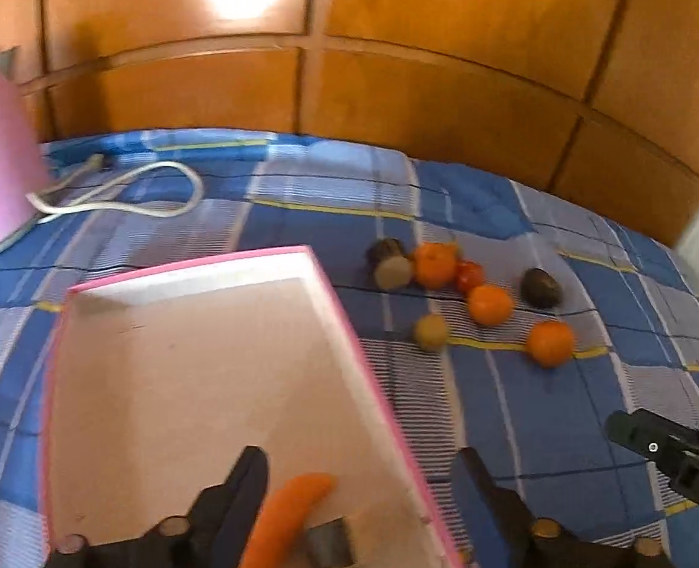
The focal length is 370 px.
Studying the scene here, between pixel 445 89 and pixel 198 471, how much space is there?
0.482m

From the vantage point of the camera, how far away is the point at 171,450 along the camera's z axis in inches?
6.77

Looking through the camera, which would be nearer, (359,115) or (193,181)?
(193,181)

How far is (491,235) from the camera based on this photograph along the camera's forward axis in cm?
38.6

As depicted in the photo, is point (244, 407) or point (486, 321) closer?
point (244, 407)

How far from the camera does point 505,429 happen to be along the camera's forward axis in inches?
8.42

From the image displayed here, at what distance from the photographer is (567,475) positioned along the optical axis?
19.0cm

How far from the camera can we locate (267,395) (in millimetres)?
209

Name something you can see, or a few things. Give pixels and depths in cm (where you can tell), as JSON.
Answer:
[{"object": "pink-rimmed white tray", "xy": [398, 435], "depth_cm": 17.4}, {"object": "white cord", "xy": [132, 194]}, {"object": "carrot", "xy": [271, 544], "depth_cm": 12.7}]

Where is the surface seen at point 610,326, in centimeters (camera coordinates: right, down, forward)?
(27.1, 3.1, 31.7)

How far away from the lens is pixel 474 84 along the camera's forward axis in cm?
41.7

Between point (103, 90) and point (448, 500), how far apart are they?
586mm

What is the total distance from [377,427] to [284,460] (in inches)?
2.12

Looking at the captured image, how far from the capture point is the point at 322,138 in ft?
1.538

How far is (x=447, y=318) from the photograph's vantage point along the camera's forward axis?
0.285 metres

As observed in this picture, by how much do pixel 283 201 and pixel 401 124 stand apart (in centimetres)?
20.6

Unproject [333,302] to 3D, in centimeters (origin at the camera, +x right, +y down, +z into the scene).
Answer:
(-1.0, 1.2, 23.8)

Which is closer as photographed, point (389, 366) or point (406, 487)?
point (406, 487)
